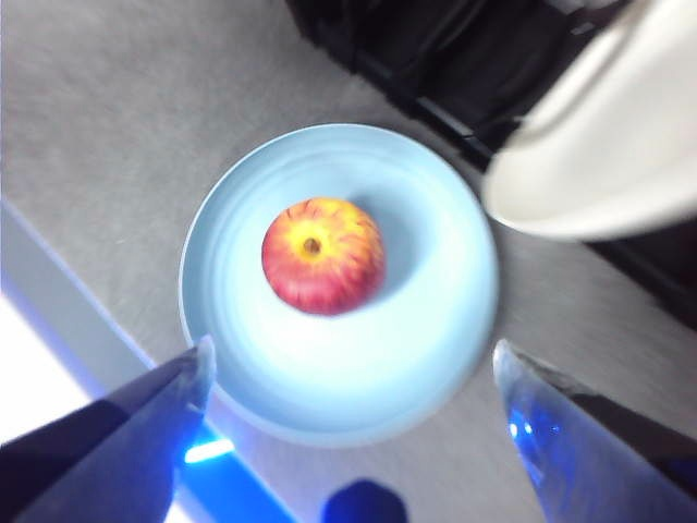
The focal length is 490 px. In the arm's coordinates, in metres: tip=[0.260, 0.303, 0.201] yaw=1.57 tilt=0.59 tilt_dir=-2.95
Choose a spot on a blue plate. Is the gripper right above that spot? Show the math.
Blue plate: pixel (352, 378)
Where the gripper would land: (391, 359)
Offset right in the picture ≈ -0.025 m
Offset up in the picture ≈ -0.013 m
Picture right, in the arm's axes = (cos(yaw), sin(yaw)) = (cos(1.57), sin(1.57)) = (0.001, 1.000)
Picture up, in the arm's axes = (-sin(yaw), cos(yaw)) = (-1.000, 0.001)
Move = offset right × picture right + offset up × picture up = -0.025 × (0.001, 1.000) + (-0.013) × (-1.000, 0.001) = (0.013, -0.025) m
New position = tip + move = (0.260, 0.303) + (0.013, -0.025) = (0.273, 0.278) m
Length of the move = √(0.013² + (-0.025)²) = 0.028 m
Lined up (within 0.02 m)? 0.028 ≥ 0.02, so no
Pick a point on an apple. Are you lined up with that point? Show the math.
Apple: pixel (322, 253)
Where the gripper would land: (391, 359)
Offset right in the picture ≈ -0.032 m
Offset up in the picture ≈ 0.053 m
Picture right, in the arm's axes = (cos(yaw), sin(yaw)) = (cos(1.57), sin(1.57)) = (0.001, 1.000)
Picture up, in the arm's axes = (-sin(yaw), cos(yaw)) = (-1.000, 0.001)
Move = offset right × picture right + offset up × picture up = -0.032 × (0.001, 1.000) + 0.053 × (-1.000, 0.001) = (-0.053, -0.032) m
New position = tip + move = (0.260, 0.303) + (-0.053, -0.032) = (0.207, 0.271) m
Length of the move = √((-0.053)² + (-0.032)²) = 0.062 m
Lined up (within 0.02 m)? 0.062 ≥ 0.02, so no
